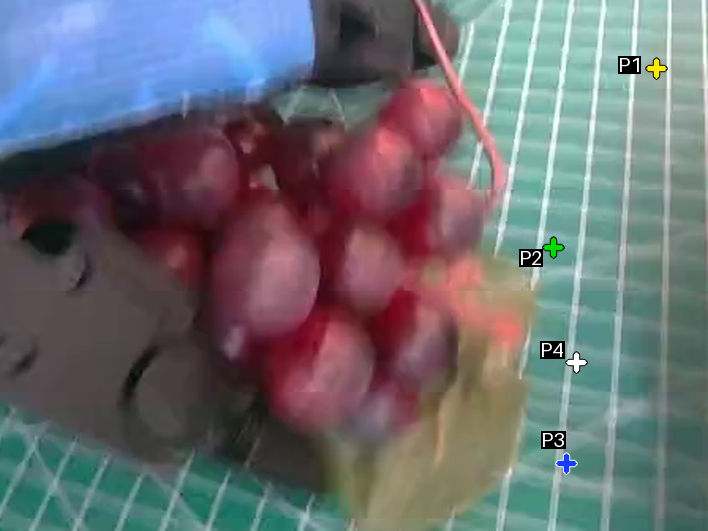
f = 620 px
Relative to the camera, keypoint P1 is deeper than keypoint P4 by 1.7 inches.
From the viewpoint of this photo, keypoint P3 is 4.9 inches away.
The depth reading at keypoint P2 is 5.9 inches.
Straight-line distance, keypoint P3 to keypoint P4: 0.8 inches.
